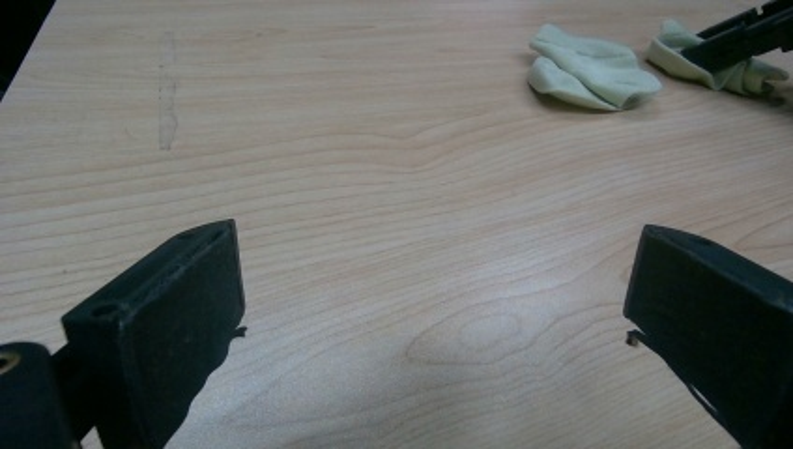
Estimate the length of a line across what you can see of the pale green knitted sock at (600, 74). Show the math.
True size ≈ 7.8 cm
Edge pixels: (539, 58), (656, 90)
Size in the image = √((656 - 539)² + (90 - 58)²) = 121 px
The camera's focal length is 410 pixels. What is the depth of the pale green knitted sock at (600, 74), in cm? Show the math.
Distance = focal length × true size / size in the image = 410 × 7.8 / 121 = 26.4 cm
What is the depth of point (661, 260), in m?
0.08
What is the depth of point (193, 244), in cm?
7.4
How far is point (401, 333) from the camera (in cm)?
14.1
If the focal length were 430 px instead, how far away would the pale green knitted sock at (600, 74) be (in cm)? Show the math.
Distance = focal length × true size / size in the image = 430 × 7.8 / 121 = 27.7 cm
